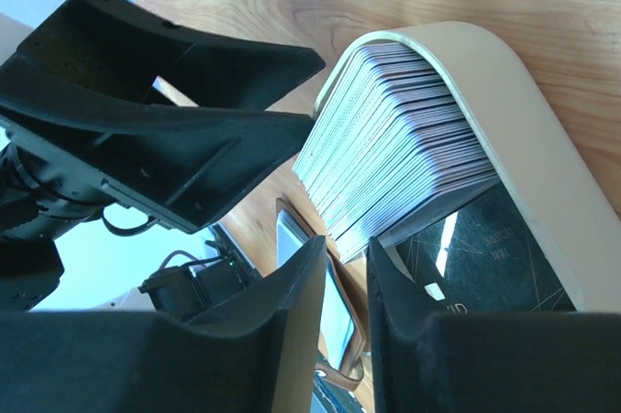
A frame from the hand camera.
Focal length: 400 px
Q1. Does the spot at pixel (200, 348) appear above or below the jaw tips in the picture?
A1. below

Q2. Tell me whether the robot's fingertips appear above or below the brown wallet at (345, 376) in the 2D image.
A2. above

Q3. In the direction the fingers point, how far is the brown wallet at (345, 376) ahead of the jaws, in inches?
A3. 0.3 inches

